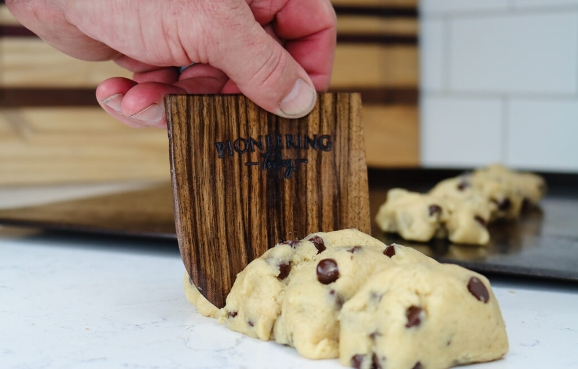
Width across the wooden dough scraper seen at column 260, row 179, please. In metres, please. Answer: ~0.103 meters
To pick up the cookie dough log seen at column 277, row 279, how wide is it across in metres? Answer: ~0.076 meters
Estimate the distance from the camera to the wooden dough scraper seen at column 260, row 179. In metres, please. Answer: ~0.462 meters
